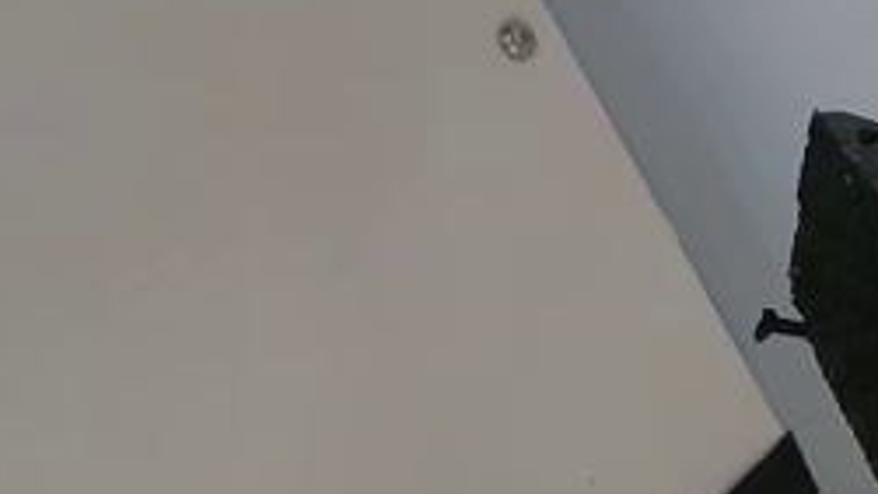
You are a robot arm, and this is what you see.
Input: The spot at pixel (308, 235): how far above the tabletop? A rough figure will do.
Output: It's 0 millimeters up.
